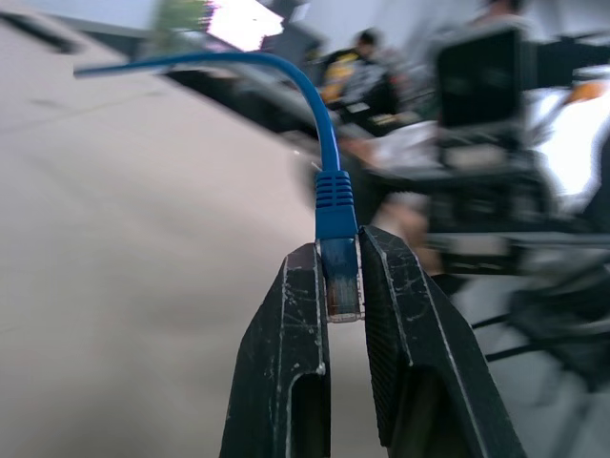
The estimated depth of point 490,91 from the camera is 0.165 metres.
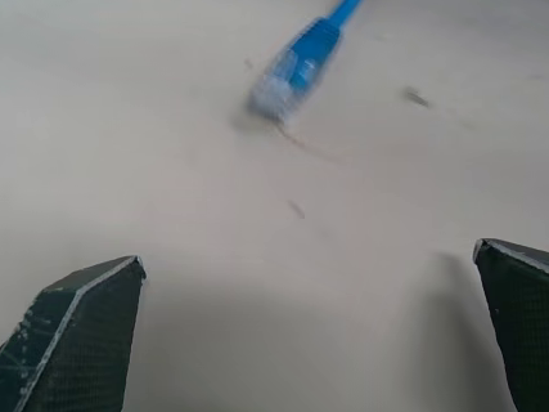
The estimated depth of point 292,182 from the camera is 0.122 metres.
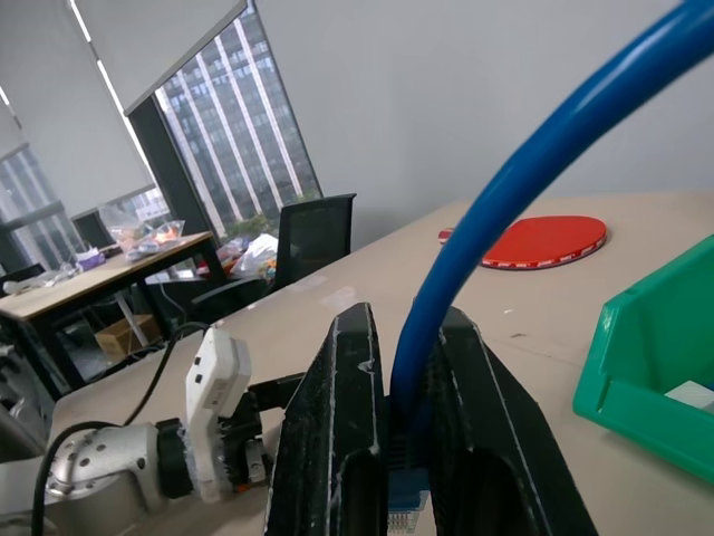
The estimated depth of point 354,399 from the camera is 0.061 metres.
